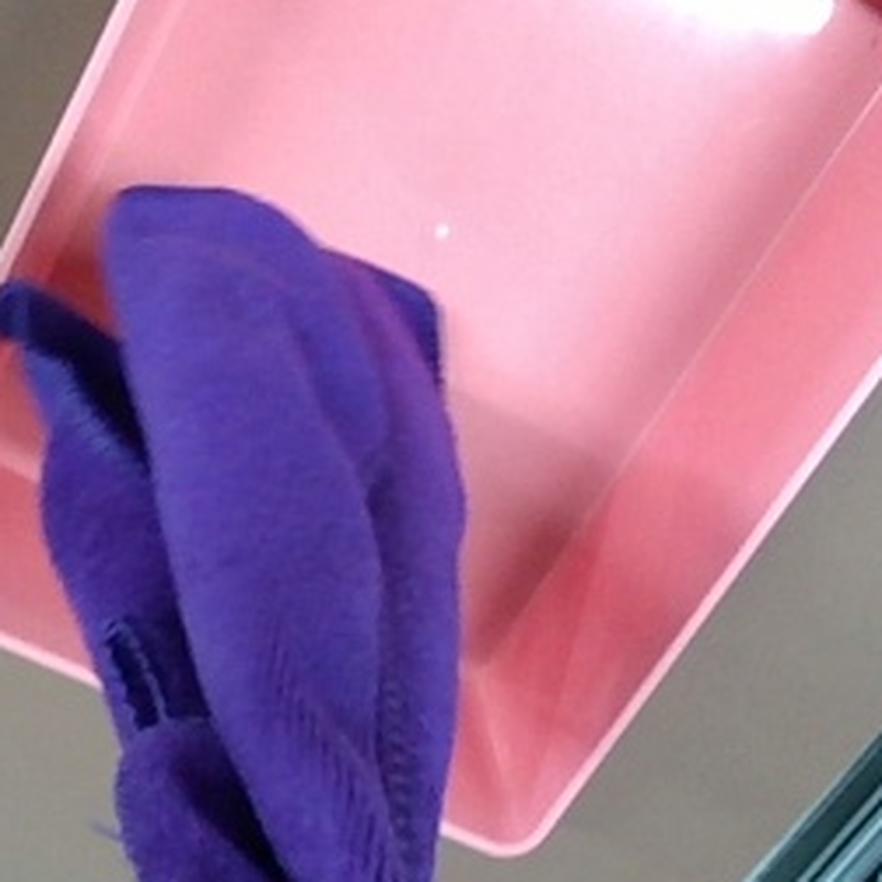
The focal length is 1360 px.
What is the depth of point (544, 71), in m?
0.456
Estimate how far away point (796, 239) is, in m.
0.481
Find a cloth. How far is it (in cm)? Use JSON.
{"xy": [250, 453], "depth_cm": 15.8}
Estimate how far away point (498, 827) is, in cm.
48.3
